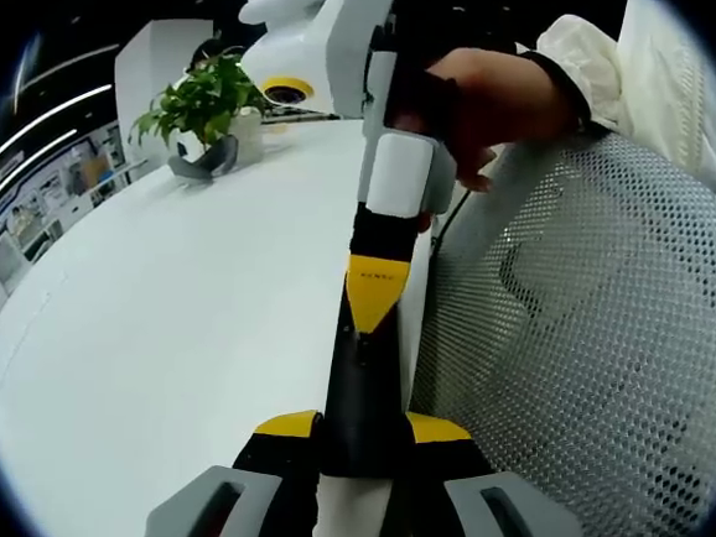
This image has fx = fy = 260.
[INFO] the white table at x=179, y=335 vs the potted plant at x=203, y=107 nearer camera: the white table
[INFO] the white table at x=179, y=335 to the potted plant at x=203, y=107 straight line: 21.5 inches
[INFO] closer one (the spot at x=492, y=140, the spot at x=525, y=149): the spot at x=492, y=140
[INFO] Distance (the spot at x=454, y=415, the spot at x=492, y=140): 6.3 inches
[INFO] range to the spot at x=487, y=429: 4.2 inches
